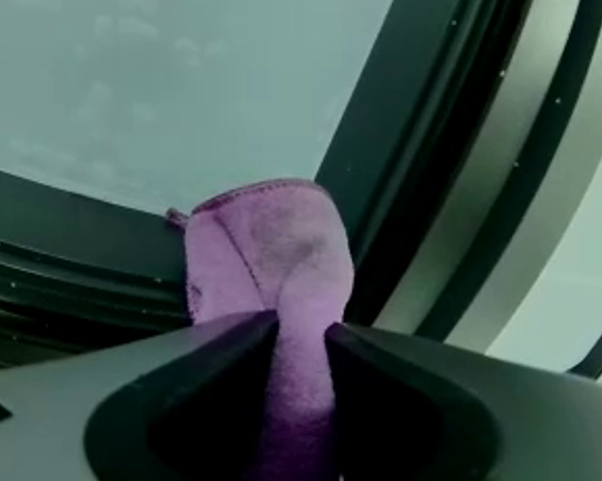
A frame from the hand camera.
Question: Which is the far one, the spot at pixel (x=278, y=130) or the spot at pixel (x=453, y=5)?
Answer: The spot at pixel (x=278, y=130).

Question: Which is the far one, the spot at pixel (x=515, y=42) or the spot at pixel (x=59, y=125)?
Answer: The spot at pixel (x=59, y=125).

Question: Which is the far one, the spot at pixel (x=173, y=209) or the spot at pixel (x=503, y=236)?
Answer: The spot at pixel (x=173, y=209).

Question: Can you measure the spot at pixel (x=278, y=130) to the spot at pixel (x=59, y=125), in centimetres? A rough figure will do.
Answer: Approx. 11 centimeters.

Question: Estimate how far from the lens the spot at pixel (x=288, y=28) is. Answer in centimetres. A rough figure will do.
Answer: Approx. 13 centimeters.

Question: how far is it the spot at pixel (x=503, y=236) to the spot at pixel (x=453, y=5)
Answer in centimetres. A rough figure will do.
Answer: Approx. 10 centimeters.

